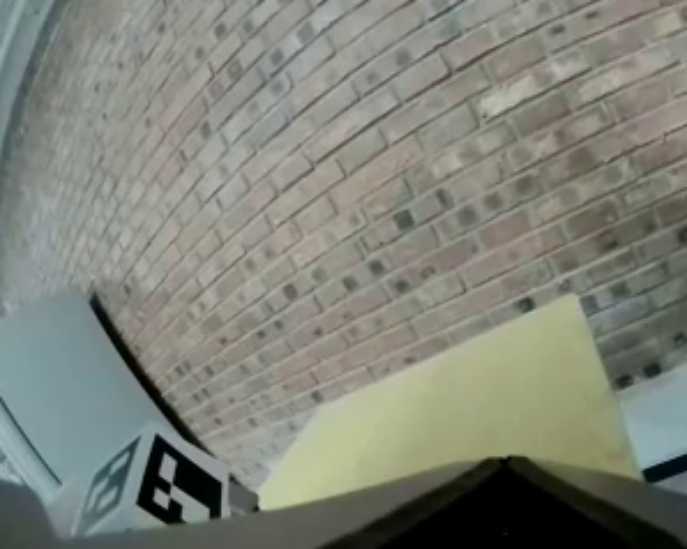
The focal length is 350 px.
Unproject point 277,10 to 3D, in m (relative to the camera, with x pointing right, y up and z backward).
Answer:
(-0.201, 0.593, -0.754)

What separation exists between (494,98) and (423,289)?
44.6 cm

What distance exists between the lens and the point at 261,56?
31.82 inches

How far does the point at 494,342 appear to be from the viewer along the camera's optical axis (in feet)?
1.671

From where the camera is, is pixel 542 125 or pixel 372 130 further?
pixel 372 130

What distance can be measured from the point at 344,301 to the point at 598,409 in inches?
28.10

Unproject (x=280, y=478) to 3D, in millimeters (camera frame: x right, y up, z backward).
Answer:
(-133, -347, -598)

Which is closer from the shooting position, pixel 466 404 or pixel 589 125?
pixel 466 404

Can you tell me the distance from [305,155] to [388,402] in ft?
1.872

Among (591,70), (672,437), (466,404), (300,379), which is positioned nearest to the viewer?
(466,404)

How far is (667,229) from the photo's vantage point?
479mm

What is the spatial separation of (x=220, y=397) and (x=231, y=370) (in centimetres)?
18.2

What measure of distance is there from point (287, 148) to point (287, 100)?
0.110 metres

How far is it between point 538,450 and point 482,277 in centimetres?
51.1

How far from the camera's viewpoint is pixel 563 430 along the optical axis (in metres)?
0.247

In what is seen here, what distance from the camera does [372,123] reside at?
2.389ft

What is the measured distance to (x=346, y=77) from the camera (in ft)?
2.375

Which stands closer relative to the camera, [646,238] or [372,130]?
[646,238]

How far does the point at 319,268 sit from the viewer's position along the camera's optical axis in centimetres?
91.6

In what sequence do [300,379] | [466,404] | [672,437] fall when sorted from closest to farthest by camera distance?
[466,404], [672,437], [300,379]

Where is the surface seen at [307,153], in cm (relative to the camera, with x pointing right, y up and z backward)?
(-9.1, 27.3, -82.6)

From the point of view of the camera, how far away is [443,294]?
77.6 cm

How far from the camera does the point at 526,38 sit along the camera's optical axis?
0.522 metres
